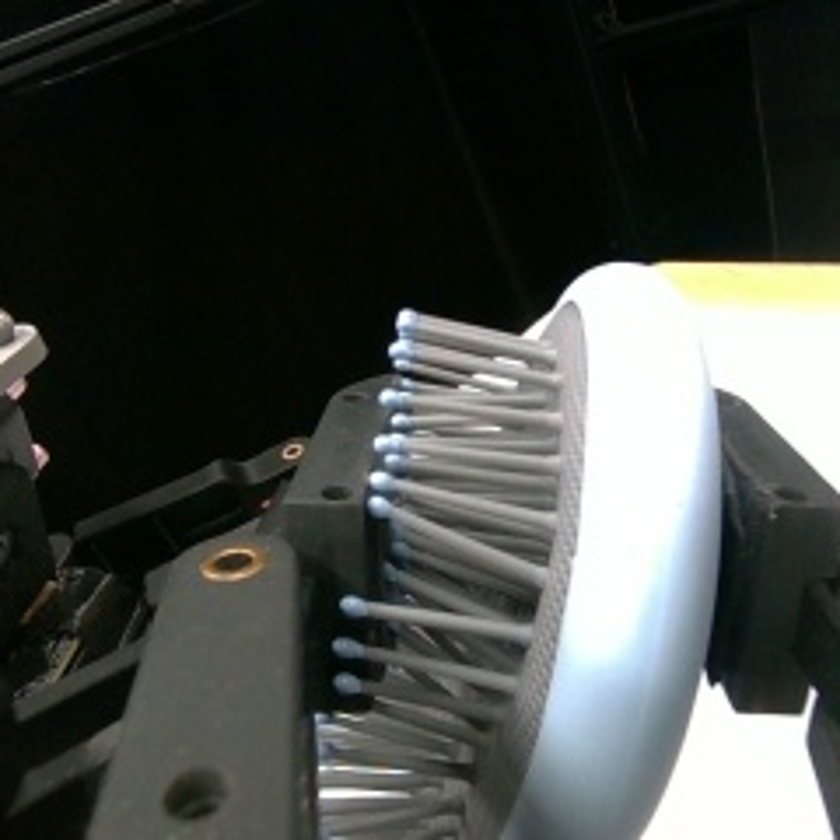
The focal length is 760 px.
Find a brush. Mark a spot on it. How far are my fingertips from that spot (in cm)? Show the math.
Where the fingertips would meet: pixel (531, 464), depth ≈ 11.2 cm
Brush: pixel (530, 404), depth ≈ 9.6 cm
Ahead = object depth - fingertip depth = 9.6 - 11.2 = -1.6 cm
Right of the fingertips ≈ -0.1 cm
Down from the fingertips ≈ -0.9 cm
Straight-line distance = sqrt(ahead^2 + right^2 + down^2) = sqrt((-1.6)^2 + (-0.1)^2 + (-0.9)^2) = 1.8 cm
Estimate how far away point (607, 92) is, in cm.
141.4
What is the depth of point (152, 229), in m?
1.079
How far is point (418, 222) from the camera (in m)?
1.354
